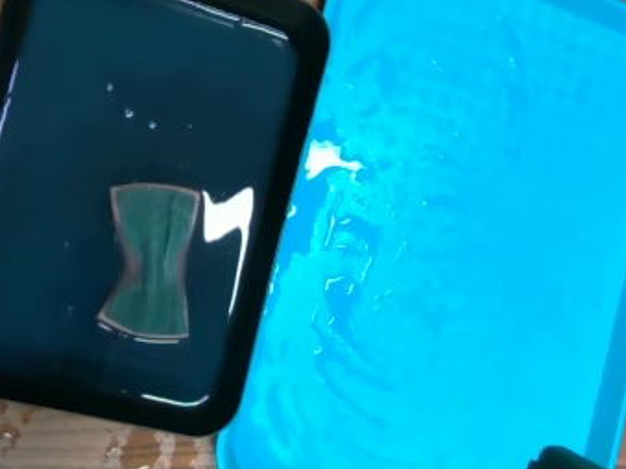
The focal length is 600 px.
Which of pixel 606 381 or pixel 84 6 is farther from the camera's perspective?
pixel 606 381

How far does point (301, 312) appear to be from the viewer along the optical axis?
0.403 m

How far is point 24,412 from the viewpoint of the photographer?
344 millimetres

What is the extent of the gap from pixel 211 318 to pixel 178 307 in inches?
1.07

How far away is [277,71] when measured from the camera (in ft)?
1.304

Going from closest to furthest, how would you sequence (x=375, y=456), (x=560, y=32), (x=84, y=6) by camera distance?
(x=84, y=6), (x=375, y=456), (x=560, y=32)

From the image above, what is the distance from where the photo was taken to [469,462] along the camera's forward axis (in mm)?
444

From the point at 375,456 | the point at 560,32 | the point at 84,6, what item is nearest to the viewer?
the point at 84,6

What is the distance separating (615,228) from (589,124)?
0.082 m

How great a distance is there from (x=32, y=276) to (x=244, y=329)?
13.5cm

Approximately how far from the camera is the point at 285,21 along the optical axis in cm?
39.2

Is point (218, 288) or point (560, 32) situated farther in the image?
point (560, 32)

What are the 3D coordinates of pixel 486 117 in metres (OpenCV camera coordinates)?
(0.122, -0.084, 0.452)

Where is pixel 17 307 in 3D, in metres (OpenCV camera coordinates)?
(-0.178, 0.044, 0.341)

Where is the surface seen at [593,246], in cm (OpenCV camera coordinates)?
(21.0, 1.0, 48.2)

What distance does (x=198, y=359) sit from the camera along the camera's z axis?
14.87 inches

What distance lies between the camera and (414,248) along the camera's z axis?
43.1 cm

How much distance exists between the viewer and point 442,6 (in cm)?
44.1

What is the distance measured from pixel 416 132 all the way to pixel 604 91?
161 millimetres

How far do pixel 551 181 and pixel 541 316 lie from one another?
100mm

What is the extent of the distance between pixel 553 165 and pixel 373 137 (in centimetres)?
14.4

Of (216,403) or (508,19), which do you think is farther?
(508,19)

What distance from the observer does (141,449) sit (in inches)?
14.45
